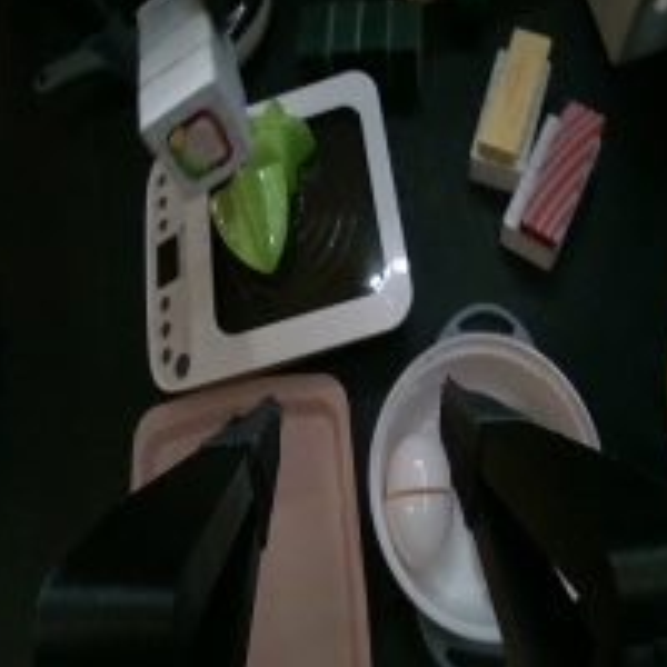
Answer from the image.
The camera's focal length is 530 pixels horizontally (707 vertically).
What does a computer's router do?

A router passes data between networks, such as a home network and the internet.

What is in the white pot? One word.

Egg

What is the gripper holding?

The gripper doesn't appear to be holding anything.

Depth to the surface at x=488, y=111, please. (Unit: inches) Number only.

13.9

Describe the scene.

Toy kitchen items are laid out on a dark surface in dim light. A white toy cooktop with a shiny green star-shaped piece on it sits above a pink tray, and a white pot holding a toy egg is to the right. Yellow and red-striped toy sushi pieces on white blocks lie at the upper right, and two dark gripper jaws reach in from the bottom.

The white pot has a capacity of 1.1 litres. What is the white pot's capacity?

The white pot's capacity is 1.1 litres.

